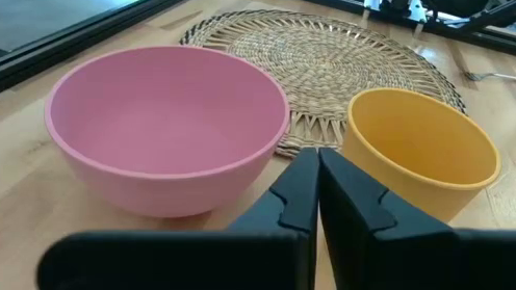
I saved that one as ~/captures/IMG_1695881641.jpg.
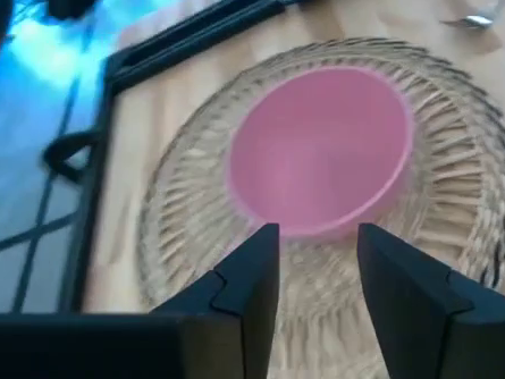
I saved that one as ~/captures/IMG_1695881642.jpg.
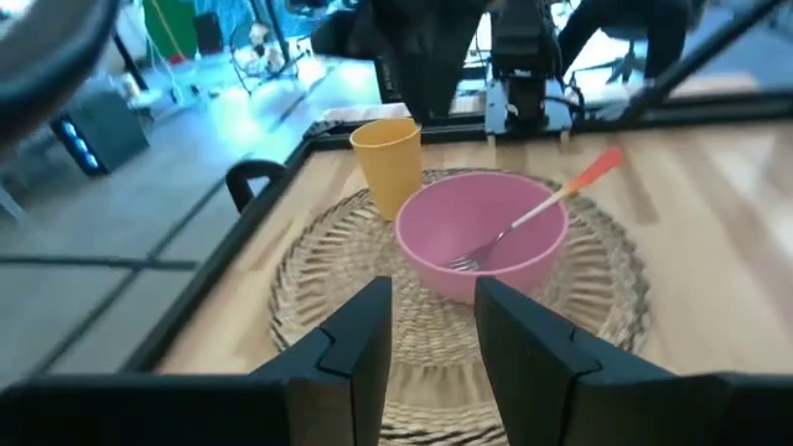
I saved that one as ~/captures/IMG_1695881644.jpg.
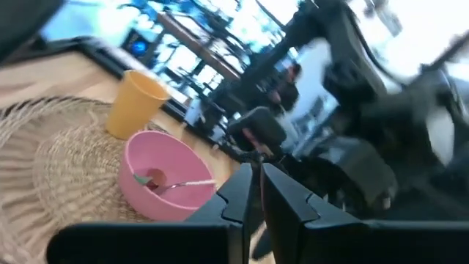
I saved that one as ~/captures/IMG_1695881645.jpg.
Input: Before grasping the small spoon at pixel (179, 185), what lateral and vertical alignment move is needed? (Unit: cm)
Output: 10.7 cm left and 16.5 cm down
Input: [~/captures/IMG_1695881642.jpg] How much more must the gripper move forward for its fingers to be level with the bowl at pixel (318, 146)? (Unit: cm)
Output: 24.3 cm
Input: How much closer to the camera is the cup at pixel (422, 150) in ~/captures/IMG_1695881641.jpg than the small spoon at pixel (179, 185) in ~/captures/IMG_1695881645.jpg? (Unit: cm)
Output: 18.5 cm
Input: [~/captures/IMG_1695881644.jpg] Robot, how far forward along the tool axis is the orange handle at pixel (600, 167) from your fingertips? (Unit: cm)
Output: 26.0 cm
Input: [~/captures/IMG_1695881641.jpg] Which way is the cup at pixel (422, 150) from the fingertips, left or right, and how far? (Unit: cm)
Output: 7.7 cm right
